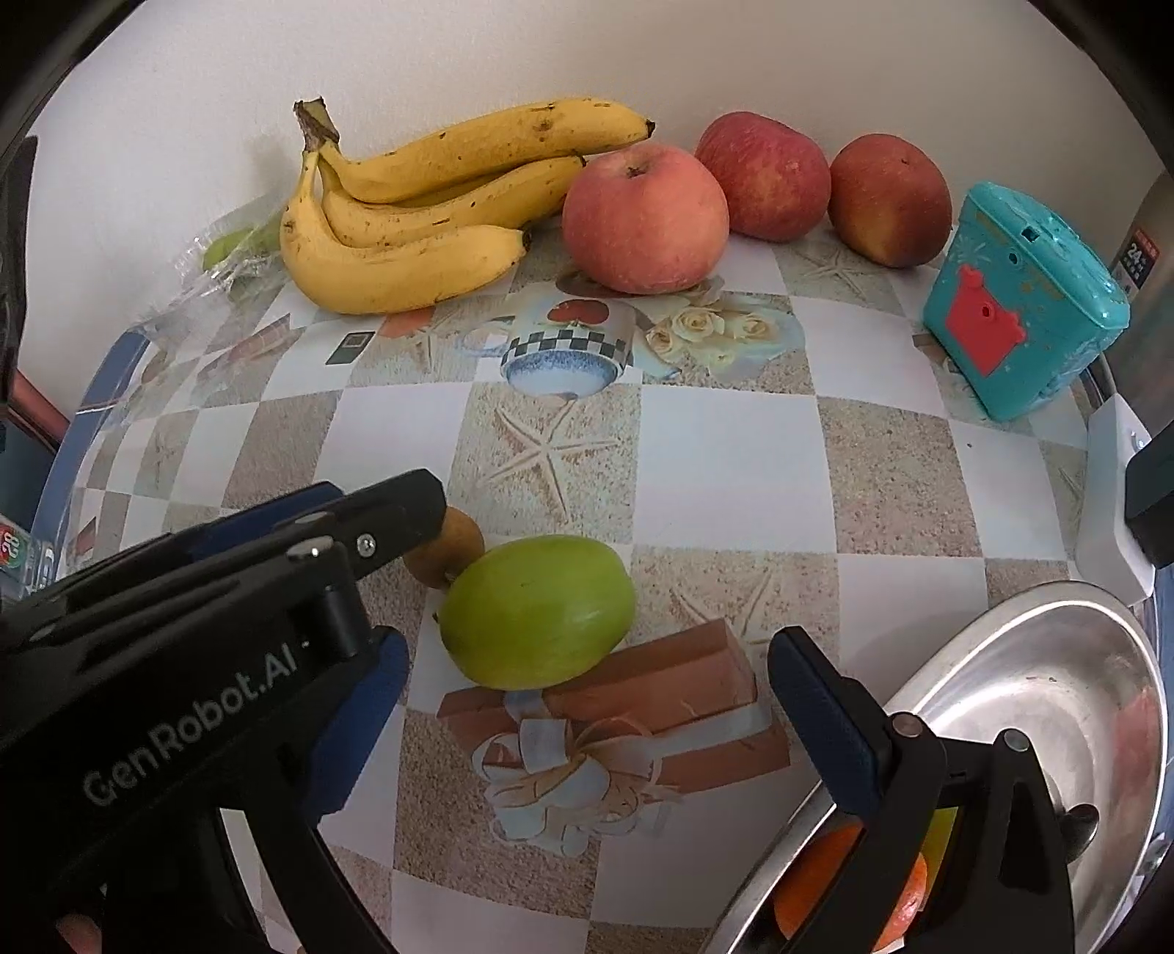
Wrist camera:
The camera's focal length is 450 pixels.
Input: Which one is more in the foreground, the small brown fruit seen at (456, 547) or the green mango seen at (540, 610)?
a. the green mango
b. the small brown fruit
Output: a
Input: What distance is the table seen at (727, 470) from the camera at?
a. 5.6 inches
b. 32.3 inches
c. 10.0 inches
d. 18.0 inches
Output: a
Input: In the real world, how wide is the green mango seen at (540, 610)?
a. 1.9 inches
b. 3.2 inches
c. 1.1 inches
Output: a
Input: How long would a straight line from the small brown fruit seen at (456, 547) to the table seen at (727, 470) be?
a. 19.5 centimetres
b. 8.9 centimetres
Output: b
